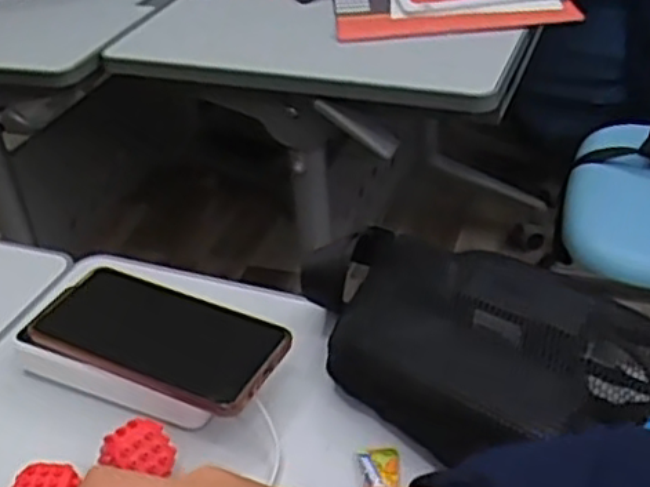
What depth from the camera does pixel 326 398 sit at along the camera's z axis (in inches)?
20.94

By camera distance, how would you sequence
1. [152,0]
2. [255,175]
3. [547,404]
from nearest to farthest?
[547,404], [152,0], [255,175]

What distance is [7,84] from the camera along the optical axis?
3.564 ft

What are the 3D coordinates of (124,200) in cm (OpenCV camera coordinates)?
(-48.0, -10.2, 197.9)

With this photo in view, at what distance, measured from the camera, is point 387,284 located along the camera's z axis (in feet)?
1.786

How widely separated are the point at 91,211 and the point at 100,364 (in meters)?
1.552

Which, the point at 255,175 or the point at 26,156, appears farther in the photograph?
the point at 26,156

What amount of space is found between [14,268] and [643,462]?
0.517 meters

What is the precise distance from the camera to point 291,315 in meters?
0.595

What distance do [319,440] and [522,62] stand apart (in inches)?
26.30

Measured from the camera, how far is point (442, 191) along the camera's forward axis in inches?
63.79

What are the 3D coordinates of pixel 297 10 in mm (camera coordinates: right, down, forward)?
(-37, -311, 1108)

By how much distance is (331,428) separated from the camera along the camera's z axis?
510 mm

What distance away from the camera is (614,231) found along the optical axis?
117.2 cm

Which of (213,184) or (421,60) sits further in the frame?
(213,184)

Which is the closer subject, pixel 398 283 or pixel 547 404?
pixel 547 404

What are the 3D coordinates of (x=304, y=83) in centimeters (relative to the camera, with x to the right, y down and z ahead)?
(-2.4, -18.5, 96.1)

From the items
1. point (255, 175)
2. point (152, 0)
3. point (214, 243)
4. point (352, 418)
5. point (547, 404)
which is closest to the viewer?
point (547, 404)

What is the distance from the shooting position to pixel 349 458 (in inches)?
19.34

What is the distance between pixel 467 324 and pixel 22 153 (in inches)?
64.37

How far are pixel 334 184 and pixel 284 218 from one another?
22.0cm

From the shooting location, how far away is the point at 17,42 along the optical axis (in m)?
1.339

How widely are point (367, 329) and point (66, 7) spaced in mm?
962
